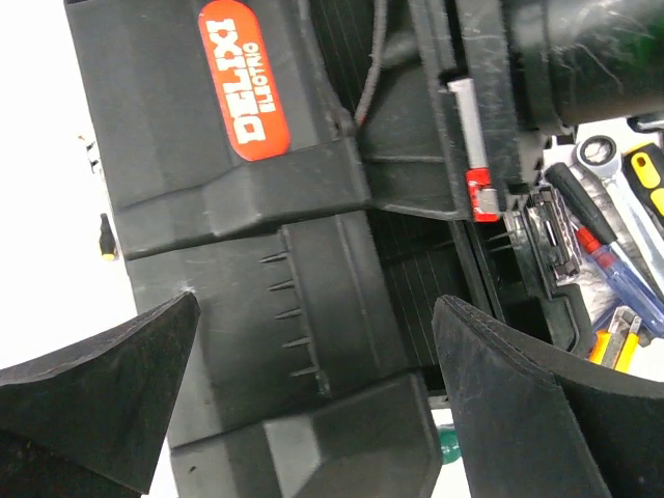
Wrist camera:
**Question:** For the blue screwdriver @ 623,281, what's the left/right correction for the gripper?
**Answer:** For the blue screwdriver @ 623,281: 9.5 in right.

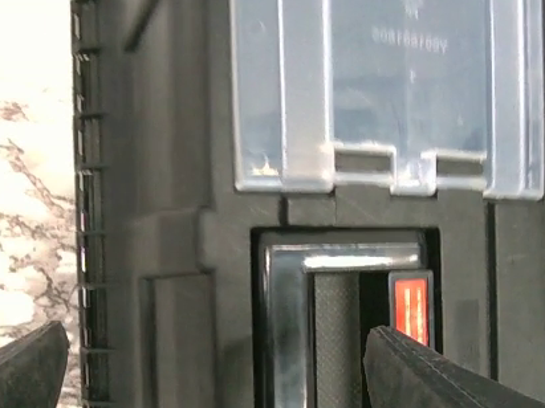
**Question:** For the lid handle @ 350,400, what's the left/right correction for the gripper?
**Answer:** For the lid handle @ 350,400: 1.9 in right.

